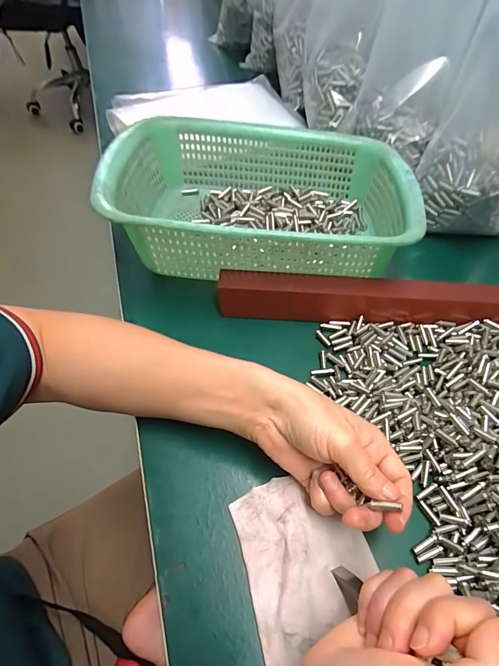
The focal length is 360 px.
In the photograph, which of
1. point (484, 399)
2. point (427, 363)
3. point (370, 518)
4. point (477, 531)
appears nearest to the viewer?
point (370, 518)

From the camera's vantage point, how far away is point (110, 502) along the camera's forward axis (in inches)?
17.71

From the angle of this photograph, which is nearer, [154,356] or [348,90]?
[154,356]

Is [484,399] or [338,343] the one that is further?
[338,343]

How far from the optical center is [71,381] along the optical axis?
286mm

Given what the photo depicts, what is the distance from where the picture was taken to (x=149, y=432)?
28.8cm

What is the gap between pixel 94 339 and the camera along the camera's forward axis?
292 millimetres

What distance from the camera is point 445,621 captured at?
0.121 metres

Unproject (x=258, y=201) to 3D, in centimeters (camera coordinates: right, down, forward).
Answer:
(1.7, -14.9, 47.6)

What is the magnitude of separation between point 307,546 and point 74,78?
2.747m

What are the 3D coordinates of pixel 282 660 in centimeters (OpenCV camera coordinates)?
(1.8, 19.7, 17.8)

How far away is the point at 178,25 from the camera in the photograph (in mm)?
1366

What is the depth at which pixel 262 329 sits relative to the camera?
382 millimetres

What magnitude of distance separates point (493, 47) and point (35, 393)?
0.519 meters

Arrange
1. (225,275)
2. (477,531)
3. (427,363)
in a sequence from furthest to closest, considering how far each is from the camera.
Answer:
(225,275), (427,363), (477,531)

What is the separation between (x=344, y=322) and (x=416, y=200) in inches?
5.33

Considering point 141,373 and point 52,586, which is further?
point 52,586

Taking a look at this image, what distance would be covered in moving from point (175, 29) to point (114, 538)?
1.527 metres

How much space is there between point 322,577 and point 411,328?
0.811ft

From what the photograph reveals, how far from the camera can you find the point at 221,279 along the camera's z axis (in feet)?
1.197

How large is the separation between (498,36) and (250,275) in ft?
1.056

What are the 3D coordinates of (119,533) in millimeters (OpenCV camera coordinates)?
(-157, 248, 421)

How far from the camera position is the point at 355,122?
0.485 m
